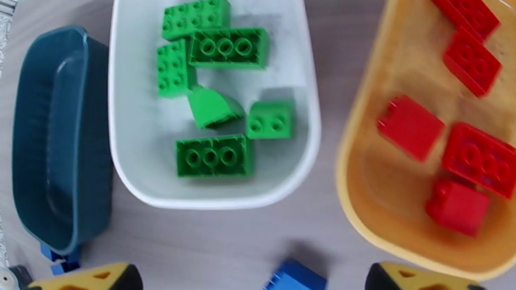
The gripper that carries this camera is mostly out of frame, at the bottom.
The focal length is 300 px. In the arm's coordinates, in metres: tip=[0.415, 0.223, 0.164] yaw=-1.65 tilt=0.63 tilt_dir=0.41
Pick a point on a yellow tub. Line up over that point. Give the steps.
Yellow tub: at (384, 188)
Spot straight below the gripper: (324, 209)
Gap right in the image ≈ 0.048 m
Gap up in the image ≈ 0.016 m
Image right, in the arm's axes = (cos(yaw), sin(yaw)) = (cos(-1.65), sin(-1.65)) = (-0.079, -0.997)
Image up, in the arm's axes = (-sin(yaw), cos(yaw)) = (0.997, -0.079)
Move = gap right × image right + gap up × image up = 0.048 × (-0.079, -0.997) + 0.016 × (0.997, -0.079) = (0.012, -0.049) m
Target = tip + move = (0.415, 0.223) + (0.012, -0.049) = (0.427, 0.174) m
Distance to move = √(0.012² + (-0.049)²) = 0.050 m
Lined up already (within 0.02 m)? 0.050 ≥ 0.02, so no
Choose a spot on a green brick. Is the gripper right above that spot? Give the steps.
Green brick: at (241, 48)
Spot straight below the gripper: (324, 209)
Gap right in the image ≈ -0.059 m
Gap up in the image ≈ 0.129 m
Image right, in the arm's axes = (cos(yaw), sin(yaw)) = (cos(-1.65), sin(-1.65)) = (-0.079, -0.997)
Image up, in the arm's axes = (-sin(yaw), cos(yaw)) = (0.997, -0.079)
Move = gap right × image right + gap up × image up = -0.059 × (-0.079, -0.997) + 0.129 × (0.997, -0.079) = (0.133, 0.049) m
Target = tip + move = (0.415, 0.223) + (0.133, 0.049) = (0.548, 0.272) m
Distance to move = √(0.133² + 0.049²) = 0.142 m
Lined up (within 0.02 m)? 0.142 ≥ 0.02, so no
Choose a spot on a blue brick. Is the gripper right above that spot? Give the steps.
Blue brick: at (295, 288)
Spot straight below the gripper: (324, 209)
Gap right in the image ≈ -0.017 m
Gap up in the image ≈ -0.057 m
Image right, in the arm's axes = (cos(yaw), sin(yaw)) = (cos(-1.65), sin(-1.65)) = (-0.079, -0.997)
Image up, in the arm's axes = (-sin(yaw), cos(yaw)) = (0.997, -0.079)
Move = gap right × image right + gap up × image up = -0.017 × (-0.079, -0.997) + (-0.057) × (0.997, -0.079) = (-0.055, 0.021) m
Target = tip + move = (0.415, 0.223) + (-0.055, 0.021) = (0.360, 0.244) m
Distance to move = √((-0.055)² + 0.021²) = 0.059 m
Lined up (within 0.02 m)? 0.059 ≥ 0.02, so no
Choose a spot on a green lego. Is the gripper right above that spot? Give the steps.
Green lego: at (210, 13)
Spot straight below the gripper: (324, 209)
Gap right in the image ≈ -0.085 m
Gap up in the image ≈ 0.164 m
Image right, in the arm's axes = (cos(yaw), sin(yaw)) = (cos(-1.65), sin(-1.65)) = (-0.079, -0.997)
Image up, in the arm's axes = (-sin(yaw), cos(yaw)) = (0.997, -0.079)
Move = gap right × image right + gap up × image up = -0.085 × (-0.079, -0.997) + 0.164 × (0.997, -0.079) = (0.170, 0.072) m
Target = tip + move = (0.415, 0.223) + (0.170, 0.072) = (0.585, 0.295) m
Distance to move = √(0.170² + 0.072²) = 0.185 m
Lined up (within 0.02 m)? 0.185 ≥ 0.02, so no
